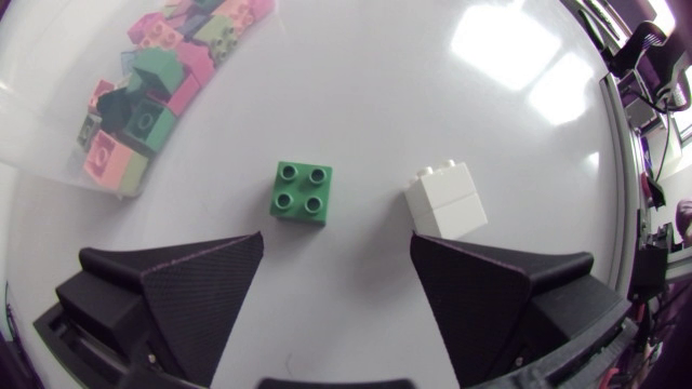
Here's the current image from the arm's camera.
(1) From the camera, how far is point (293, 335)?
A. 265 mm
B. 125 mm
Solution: B
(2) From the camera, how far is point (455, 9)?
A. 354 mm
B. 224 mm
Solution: B
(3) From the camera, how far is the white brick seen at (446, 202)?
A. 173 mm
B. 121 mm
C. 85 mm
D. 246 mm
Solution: B
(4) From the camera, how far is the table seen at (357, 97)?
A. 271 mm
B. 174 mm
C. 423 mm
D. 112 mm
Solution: B
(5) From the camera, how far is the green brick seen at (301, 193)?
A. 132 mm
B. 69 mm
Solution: A
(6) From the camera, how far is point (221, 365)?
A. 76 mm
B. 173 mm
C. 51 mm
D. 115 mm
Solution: D
